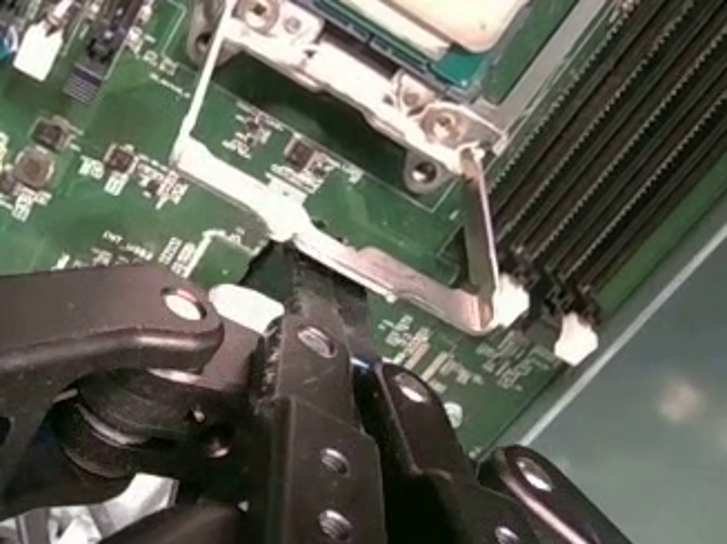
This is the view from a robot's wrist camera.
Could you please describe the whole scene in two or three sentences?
A black robotic gripper reaches over a circuit board with a processor socket at the top. Its fingertips are at a bent metal lever that extends out from the socket. A row of long dark slots with white end clips runs along the right side of the board.
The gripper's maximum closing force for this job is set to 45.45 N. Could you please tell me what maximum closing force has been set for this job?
45.45 N
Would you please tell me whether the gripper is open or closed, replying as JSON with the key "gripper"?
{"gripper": "closed"}
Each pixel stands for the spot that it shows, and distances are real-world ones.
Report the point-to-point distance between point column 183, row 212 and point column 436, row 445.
4.3 inches
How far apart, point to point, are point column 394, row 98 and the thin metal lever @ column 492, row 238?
1.5 inches
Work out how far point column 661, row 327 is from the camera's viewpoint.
8.5 inches
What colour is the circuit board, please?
The circuit board is green.
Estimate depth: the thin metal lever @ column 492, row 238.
7.9 inches
